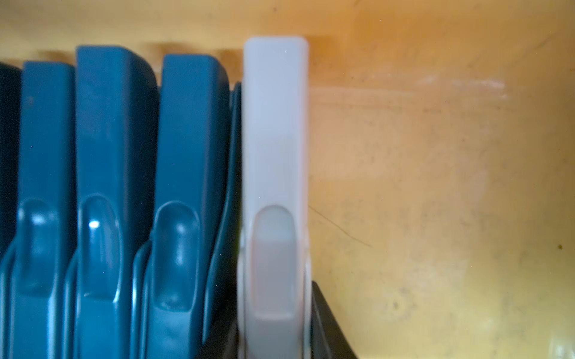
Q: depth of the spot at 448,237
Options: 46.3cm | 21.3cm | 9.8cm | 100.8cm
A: 9.8cm
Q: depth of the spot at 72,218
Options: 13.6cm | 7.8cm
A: 7.8cm
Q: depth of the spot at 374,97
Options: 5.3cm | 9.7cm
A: 9.7cm
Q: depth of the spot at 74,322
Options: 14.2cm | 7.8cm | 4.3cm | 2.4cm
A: 7.8cm
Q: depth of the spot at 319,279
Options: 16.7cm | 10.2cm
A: 10.2cm
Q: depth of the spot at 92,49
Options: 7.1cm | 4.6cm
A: 7.1cm
